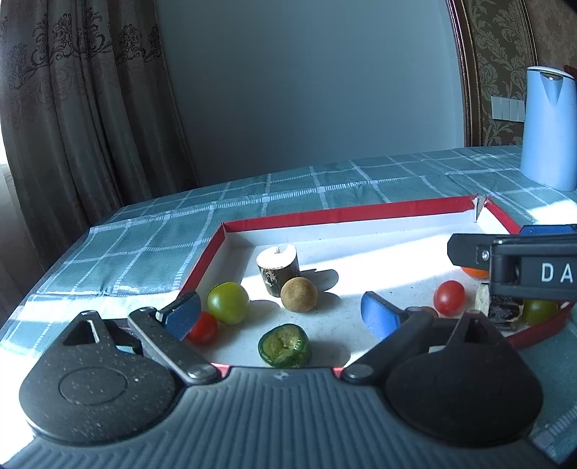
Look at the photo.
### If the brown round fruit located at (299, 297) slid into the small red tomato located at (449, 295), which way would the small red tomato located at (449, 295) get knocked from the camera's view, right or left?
right

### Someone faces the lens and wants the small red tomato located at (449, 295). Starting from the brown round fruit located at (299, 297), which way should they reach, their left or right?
left

